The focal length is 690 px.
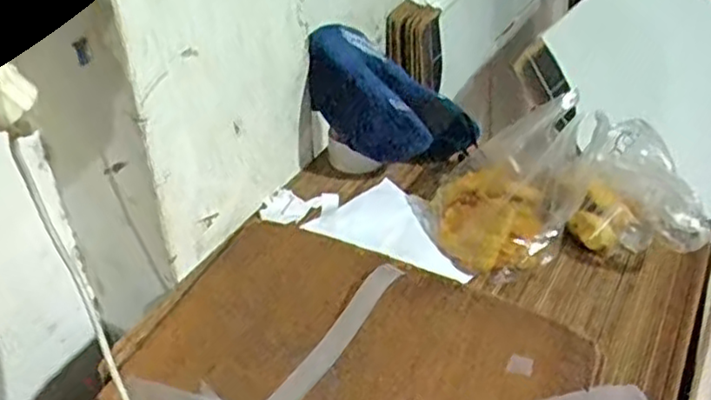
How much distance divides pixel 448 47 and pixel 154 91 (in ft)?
4.235

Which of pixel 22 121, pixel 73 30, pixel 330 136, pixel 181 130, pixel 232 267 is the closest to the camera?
pixel 22 121

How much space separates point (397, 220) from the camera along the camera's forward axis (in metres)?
0.942

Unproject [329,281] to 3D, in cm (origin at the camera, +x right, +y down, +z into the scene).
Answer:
(-3.0, 9.6, 81.4)

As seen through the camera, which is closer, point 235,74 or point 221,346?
point 221,346

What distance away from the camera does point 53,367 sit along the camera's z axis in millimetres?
943

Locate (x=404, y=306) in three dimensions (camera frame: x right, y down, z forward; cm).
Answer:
(5.5, 11.9, 77.2)

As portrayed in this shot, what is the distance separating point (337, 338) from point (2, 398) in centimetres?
46.4

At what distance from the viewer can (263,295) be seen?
31.29 inches

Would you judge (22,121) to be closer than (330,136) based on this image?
Yes

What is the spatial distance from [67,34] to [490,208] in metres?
0.525

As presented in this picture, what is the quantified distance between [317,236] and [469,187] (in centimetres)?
20.5

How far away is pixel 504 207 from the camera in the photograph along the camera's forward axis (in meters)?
0.878

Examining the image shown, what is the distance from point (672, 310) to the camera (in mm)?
811

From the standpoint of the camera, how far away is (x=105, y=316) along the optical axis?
0.975m

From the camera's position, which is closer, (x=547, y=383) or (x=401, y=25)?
(x=547, y=383)

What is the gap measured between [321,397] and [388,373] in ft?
0.249

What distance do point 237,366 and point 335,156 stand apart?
0.401 meters

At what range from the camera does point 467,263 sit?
0.863 meters

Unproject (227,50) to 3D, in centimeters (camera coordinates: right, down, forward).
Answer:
(-14.7, -17.1, 79.3)

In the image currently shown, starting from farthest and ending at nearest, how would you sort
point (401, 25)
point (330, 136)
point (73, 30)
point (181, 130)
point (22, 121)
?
point (401, 25)
point (330, 136)
point (181, 130)
point (73, 30)
point (22, 121)

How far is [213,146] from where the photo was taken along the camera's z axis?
32.72 inches

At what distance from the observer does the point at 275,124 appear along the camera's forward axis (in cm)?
94.5
